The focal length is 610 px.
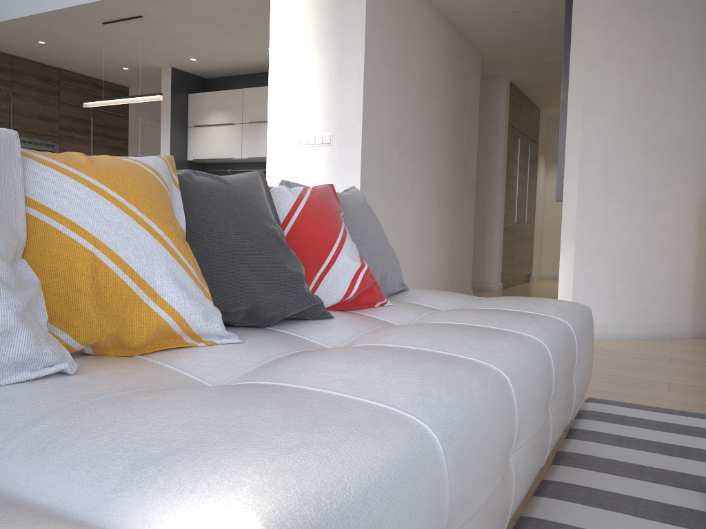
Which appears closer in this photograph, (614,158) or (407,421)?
(407,421)

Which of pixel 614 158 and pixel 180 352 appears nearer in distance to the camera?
pixel 180 352

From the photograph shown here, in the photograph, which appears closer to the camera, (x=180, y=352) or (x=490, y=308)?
(x=180, y=352)

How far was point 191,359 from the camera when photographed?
113 centimetres

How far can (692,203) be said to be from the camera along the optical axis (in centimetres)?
420

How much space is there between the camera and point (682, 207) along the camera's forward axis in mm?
4177

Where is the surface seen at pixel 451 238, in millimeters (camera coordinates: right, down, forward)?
(915, -239, 5652)

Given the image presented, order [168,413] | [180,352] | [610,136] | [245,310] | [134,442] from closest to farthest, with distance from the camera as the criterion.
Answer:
1. [134,442]
2. [168,413]
3. [180,352]
4. [245,310]
5. [610,136]

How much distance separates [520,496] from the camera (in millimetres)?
1303

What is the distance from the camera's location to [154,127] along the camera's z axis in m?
8.68

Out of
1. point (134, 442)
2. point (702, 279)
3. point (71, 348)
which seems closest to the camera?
point (134, 442)

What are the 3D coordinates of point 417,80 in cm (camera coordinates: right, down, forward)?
(50, -142, 473)

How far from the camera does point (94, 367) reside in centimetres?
98

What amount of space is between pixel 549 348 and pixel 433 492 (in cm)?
90

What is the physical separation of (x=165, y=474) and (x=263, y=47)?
6.16 m

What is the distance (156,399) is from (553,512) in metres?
1.07

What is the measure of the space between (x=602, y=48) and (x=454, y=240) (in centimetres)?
225

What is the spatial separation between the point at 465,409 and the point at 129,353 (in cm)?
61

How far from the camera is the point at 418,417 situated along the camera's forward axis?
2.89 feet

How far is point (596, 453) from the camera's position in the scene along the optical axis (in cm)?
187

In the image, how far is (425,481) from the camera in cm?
78

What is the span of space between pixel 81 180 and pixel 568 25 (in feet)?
12.4

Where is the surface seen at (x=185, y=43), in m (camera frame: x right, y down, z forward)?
(-1.69, -2.23, 6.17)
